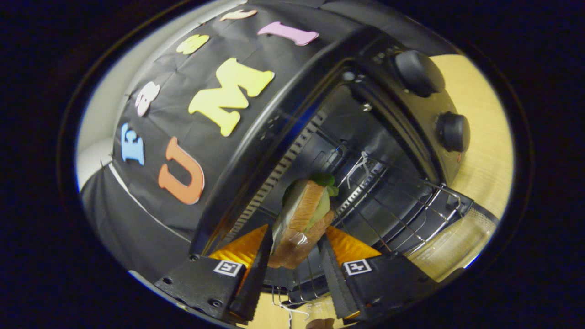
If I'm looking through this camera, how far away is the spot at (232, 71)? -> 498 millimetres
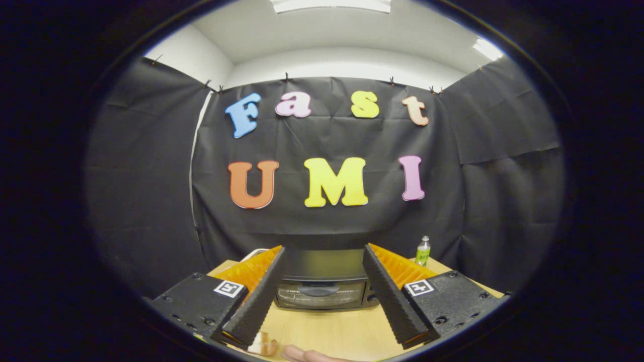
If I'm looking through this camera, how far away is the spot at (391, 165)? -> 972 millimetres
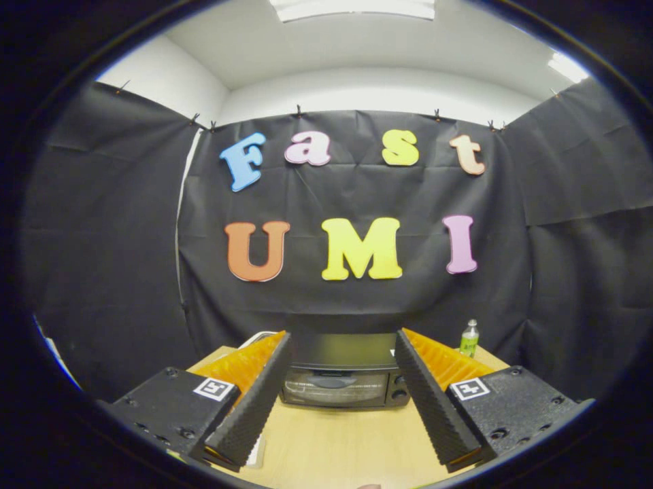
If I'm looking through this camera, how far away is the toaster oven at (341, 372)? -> 414 millimetres
